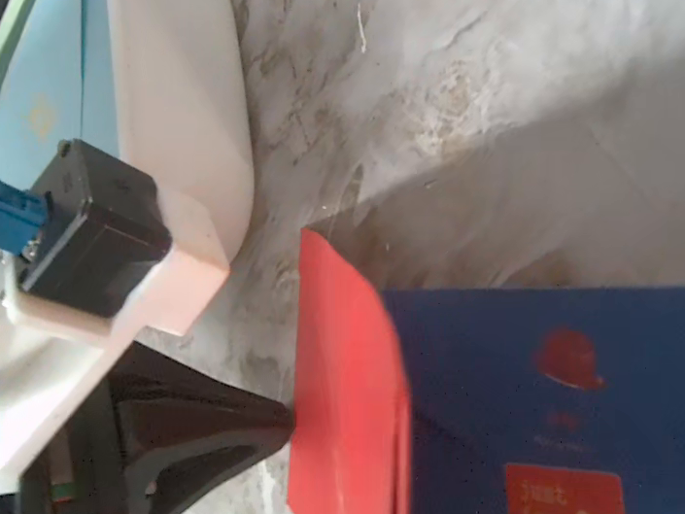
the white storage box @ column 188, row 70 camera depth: 27.6 cm
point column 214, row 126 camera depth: 28.0 cm
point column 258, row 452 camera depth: 25.2 cm
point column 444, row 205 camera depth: 20.6 cm
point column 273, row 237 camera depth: 28.8 cm
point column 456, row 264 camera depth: 20.2 cm
